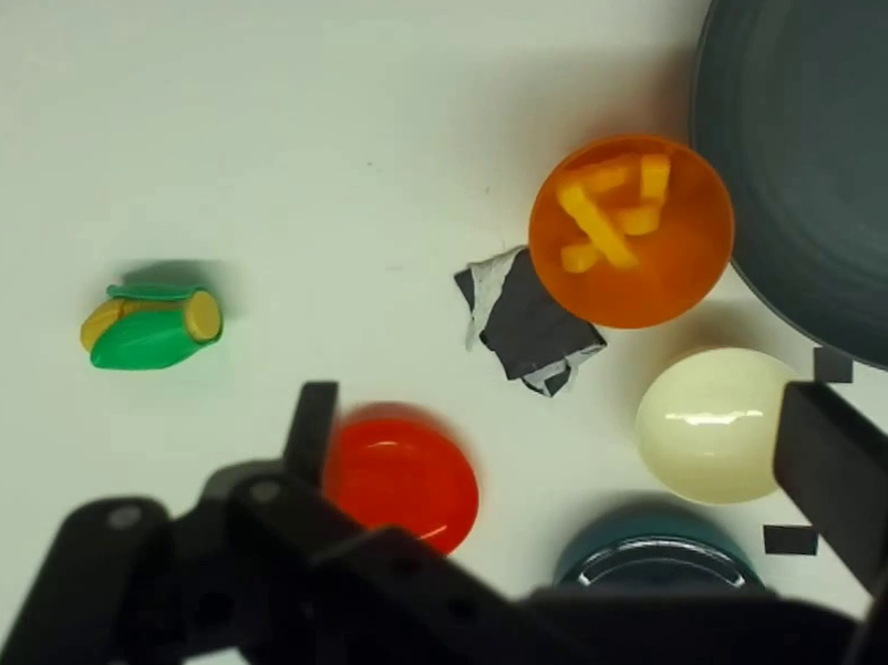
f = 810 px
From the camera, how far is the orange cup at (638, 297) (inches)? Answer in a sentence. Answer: The estimated depth of the orange cup at (638, 297) from the camera is 12.8 inches.
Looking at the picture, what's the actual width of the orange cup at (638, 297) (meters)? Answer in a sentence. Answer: For the orange cup at (638, 297), the width is 0.079 meters.
